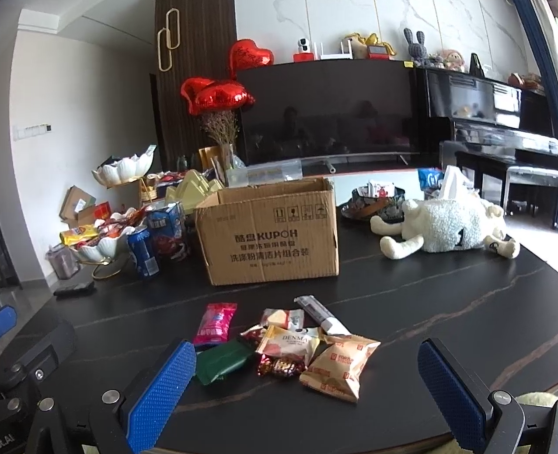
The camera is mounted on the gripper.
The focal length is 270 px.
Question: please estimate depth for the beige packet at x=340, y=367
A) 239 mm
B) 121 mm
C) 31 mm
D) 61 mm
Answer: A

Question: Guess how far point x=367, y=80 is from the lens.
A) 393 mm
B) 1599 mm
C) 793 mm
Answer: B

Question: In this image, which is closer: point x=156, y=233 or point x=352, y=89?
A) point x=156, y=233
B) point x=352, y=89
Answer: A

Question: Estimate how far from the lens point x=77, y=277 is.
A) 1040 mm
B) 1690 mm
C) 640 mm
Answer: C

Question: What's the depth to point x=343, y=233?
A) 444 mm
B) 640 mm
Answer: B

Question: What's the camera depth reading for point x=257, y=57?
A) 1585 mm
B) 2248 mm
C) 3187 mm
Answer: A

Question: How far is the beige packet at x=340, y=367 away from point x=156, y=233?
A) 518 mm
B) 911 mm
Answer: A

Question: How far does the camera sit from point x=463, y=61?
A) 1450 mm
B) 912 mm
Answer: A

